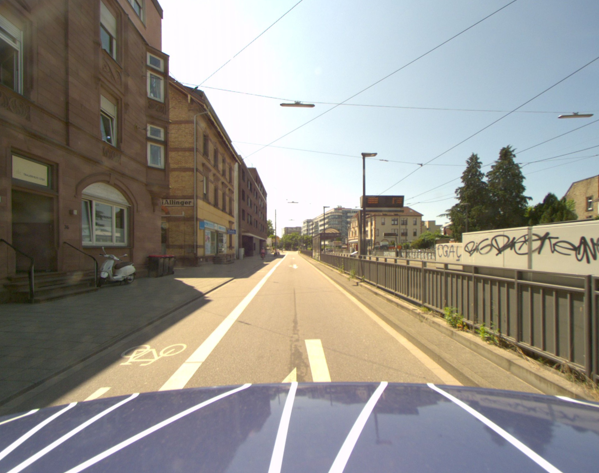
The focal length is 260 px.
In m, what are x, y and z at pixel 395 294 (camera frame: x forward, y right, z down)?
(6.37, 2.31, 1.41)

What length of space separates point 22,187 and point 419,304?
10.4 metres

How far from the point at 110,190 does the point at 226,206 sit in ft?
61.2

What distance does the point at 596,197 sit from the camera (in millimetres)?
41133

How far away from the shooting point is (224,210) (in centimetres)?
2893

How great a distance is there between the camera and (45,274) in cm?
786

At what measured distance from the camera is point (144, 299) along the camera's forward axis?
8.03 m

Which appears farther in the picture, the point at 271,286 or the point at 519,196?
the point at 519,196

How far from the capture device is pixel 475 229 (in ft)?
128

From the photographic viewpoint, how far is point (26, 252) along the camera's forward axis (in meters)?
7.85

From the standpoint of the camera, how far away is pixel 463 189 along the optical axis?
4237 centimetres

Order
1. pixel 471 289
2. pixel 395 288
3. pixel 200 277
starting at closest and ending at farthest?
pixel 471 289 → pixel 395 288 → pixel 200 277

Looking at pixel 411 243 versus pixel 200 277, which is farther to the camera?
pixel 411 243

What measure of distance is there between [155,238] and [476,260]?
14.0 metres

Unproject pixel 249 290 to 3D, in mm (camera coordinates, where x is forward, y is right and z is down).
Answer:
(10490, -2011, 2162)

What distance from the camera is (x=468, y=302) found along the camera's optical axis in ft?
12.2

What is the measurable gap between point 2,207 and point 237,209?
28.9 meters

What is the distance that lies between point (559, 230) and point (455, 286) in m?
30.1

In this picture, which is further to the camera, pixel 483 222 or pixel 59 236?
pixel 483 222

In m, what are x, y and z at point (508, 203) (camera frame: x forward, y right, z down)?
(39.85, 30.63, -4.79)

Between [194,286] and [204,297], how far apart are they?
2374 millimetres

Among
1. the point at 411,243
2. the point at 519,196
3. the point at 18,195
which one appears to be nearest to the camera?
the point at 18,195

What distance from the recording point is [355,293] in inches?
331
